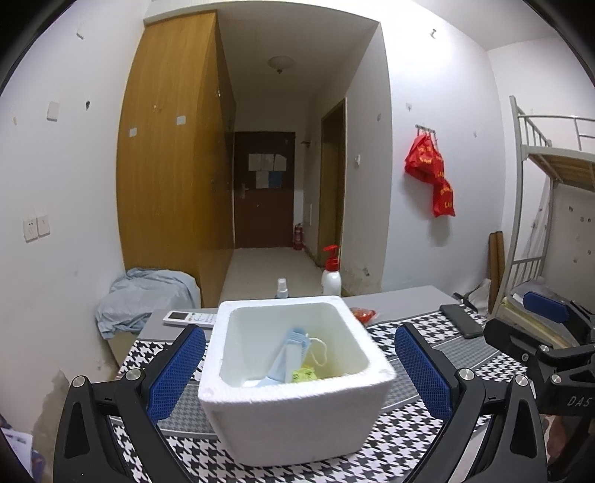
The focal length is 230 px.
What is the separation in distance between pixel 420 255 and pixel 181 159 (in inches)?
70.54

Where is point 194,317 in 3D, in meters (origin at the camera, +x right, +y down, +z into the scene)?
(-0.259, 0.145, 0.512)

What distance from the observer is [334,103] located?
2.16 metres

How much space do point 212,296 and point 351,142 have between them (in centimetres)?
185.0

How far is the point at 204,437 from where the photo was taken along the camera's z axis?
0.23 metres

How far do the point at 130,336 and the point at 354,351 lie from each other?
3.935 ft

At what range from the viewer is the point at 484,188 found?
1.55m

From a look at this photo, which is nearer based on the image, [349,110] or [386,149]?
[386,149]

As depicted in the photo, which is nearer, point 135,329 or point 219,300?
point 135,329

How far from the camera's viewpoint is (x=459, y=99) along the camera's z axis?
124.8cm

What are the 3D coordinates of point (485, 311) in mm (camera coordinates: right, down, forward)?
(1798, 509, 1623)

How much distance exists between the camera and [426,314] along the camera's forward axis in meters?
0.57

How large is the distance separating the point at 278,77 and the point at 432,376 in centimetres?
324.1

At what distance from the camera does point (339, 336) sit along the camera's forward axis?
0.919 feet

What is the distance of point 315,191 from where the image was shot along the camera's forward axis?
313.0cm

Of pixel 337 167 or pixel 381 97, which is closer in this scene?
pixel 381 97

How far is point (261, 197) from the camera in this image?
3784mm

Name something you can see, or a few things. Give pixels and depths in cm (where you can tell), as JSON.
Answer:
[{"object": "blue face mask", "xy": [288, 353], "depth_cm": 30.5}, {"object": "bunk bed", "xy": [519, 211]}, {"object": "green packet", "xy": [305, 373], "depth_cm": 26.4}, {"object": "white foam box", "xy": [294, 416], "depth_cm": 16.4}, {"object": "remote", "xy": [190, 318], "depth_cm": 51.1}]
